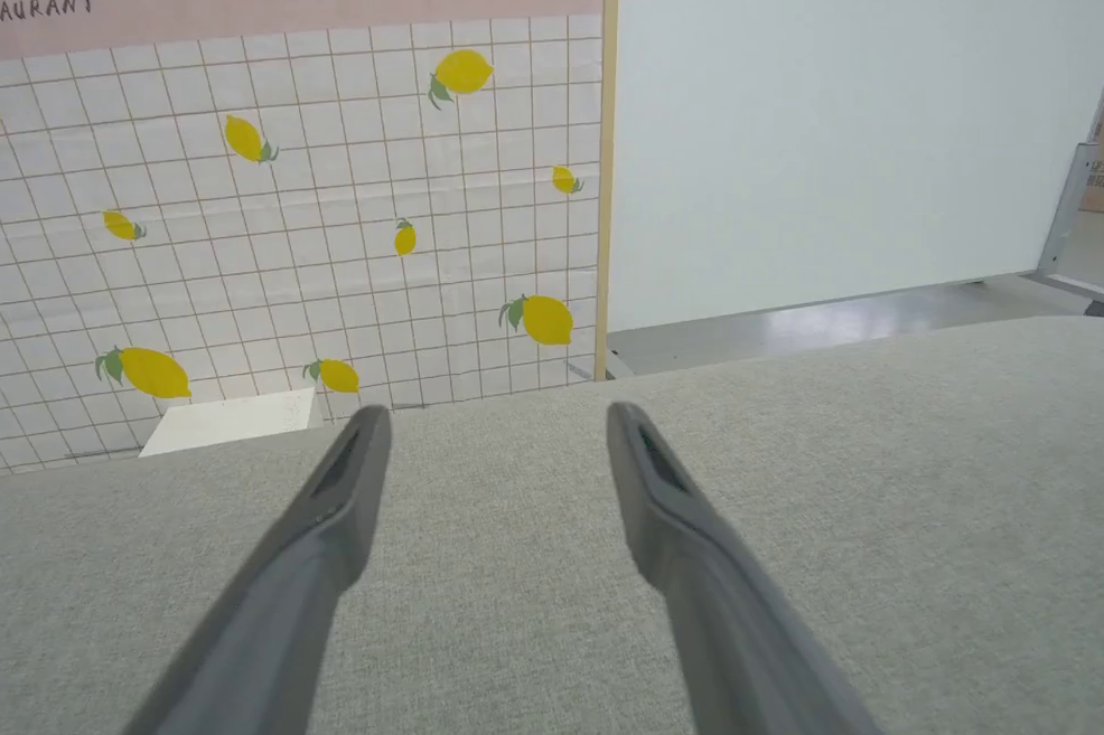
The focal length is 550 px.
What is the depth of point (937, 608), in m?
0.19
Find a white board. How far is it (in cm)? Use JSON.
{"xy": [836, 147], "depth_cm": 103.8}
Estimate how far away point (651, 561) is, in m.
0.10
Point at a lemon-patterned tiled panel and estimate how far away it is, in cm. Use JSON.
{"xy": [209, 223], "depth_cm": 73.2}
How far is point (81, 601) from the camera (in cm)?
23.3
